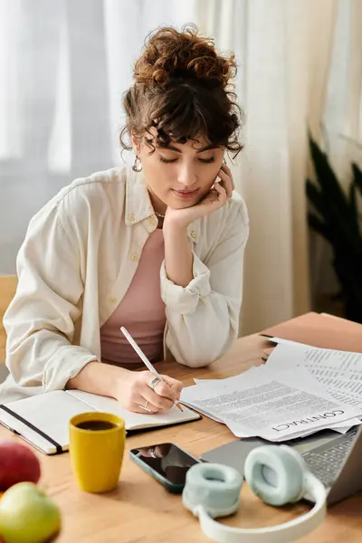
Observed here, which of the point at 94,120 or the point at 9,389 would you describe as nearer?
the point at 9,389

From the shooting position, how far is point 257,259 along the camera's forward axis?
2592 mm

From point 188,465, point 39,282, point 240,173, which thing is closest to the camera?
point 188,465

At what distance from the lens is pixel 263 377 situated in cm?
135

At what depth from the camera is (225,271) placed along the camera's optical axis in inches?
63.1

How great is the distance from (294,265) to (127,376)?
160cm

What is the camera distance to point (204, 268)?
58.6 inches

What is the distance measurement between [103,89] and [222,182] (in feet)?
2.34

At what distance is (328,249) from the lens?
9.64 feet

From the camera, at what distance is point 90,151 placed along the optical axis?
2.10 m

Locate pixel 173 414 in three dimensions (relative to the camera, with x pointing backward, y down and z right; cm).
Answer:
(-117, 23, -1)

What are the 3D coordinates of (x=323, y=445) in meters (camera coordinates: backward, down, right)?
(-1.07, 0.25, 0.21)

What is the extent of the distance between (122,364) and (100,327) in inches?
3.7

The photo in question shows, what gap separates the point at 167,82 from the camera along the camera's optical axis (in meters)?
1.34

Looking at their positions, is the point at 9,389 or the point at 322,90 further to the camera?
the point at 322,90

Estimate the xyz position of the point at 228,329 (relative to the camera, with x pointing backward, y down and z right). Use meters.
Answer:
(-1.54, 0.12, 0.10)

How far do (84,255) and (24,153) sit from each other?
635mm

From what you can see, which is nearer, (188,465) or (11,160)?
(188,465)

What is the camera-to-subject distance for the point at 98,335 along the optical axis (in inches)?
57.3

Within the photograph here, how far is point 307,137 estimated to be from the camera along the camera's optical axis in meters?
2.68

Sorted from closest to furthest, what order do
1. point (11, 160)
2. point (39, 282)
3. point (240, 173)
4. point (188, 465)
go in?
point (188, 465), point (39, 282), point (11, 160), point (240, 173)

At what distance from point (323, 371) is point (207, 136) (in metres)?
0.49

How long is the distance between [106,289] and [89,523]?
0.70 meters
